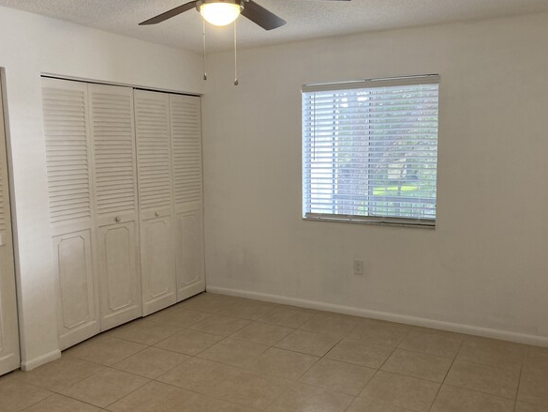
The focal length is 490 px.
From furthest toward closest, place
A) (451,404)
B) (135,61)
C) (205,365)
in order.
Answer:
1. (135,61)
2. (205,365)
3. (451,404)

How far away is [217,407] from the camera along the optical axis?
2684 millimetres

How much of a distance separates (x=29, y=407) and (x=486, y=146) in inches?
130

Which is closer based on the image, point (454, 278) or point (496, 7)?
point (496, 7)

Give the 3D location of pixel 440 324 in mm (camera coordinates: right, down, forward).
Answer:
(1267, 897, 3730)

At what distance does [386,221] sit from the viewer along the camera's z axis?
3.87 meters

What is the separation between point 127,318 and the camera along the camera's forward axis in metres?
3.96

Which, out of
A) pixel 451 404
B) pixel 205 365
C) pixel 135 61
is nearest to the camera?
pixel 451 404

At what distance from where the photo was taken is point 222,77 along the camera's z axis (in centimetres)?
447

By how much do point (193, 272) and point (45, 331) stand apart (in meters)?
1.57

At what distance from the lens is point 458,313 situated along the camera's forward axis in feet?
12.0

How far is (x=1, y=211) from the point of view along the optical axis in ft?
9.88

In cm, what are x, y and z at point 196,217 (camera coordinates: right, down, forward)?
(-73, 11, 463)

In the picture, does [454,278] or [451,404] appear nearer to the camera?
[451,404]

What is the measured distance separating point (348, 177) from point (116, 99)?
190cm

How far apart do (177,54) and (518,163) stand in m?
2.82

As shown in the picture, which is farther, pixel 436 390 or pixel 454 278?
pixel 454 278

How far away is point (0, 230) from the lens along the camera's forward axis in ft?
9.87

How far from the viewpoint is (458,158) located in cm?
355

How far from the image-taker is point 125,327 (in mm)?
3900

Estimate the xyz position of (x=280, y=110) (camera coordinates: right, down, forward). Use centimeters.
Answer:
(6, -81, 421)

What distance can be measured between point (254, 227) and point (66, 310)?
170 cm

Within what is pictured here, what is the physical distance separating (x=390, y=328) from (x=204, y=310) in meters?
1.58
